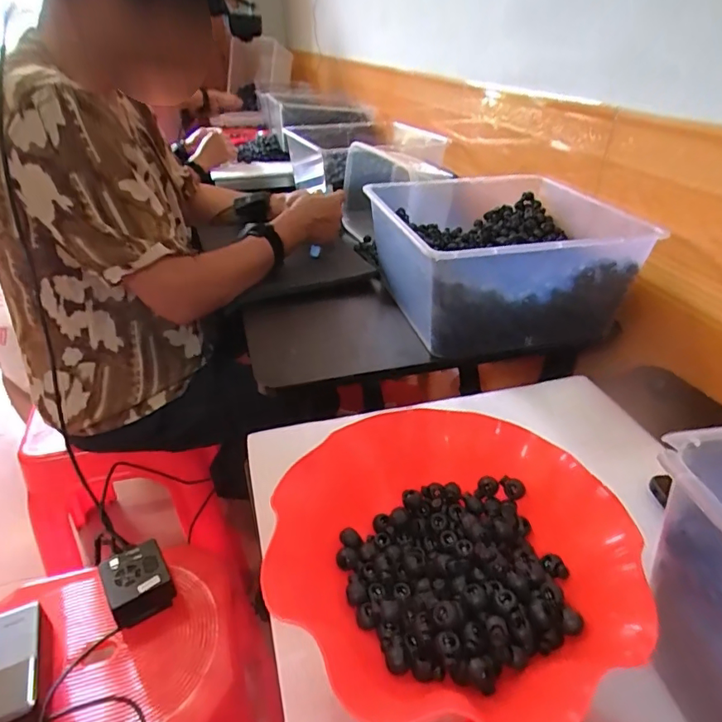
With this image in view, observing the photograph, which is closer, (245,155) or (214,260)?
(214,260)

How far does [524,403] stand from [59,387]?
71.1 cm

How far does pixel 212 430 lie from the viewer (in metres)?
0.91

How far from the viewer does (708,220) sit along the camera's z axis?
0.56 metres

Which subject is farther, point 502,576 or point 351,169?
point 351,169

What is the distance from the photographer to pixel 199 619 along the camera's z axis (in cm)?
65.8

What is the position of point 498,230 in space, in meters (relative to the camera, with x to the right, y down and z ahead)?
(0.210, -0.199, 0.778)

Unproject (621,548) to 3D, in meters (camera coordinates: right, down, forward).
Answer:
(0.161, 0.116, 0.314)

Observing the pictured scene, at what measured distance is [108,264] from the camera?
2.218ft

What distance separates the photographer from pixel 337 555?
362 millimetres

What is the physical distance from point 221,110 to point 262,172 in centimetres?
74.3

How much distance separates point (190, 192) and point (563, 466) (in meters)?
0.92

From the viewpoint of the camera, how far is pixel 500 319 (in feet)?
2.03

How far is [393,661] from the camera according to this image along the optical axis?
1.000ft

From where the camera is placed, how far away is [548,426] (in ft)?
1.68

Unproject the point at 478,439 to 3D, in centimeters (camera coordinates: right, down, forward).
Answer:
(9.4, 6.3, 40.9)

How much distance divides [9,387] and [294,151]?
4.140 ft

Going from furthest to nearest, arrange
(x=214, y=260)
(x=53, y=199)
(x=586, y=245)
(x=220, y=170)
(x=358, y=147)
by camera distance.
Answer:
(x=220, y=170) > (x=358, y=147) > (x=214, y=260) > (x=53, y=199) > (x=586, y=245)

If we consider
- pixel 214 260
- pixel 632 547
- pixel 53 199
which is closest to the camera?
pixel 632 547

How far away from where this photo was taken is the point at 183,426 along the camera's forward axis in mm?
886

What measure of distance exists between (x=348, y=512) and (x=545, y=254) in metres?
0.36

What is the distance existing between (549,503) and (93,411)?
2.384ft

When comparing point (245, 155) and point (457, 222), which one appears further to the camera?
point (245, 155)
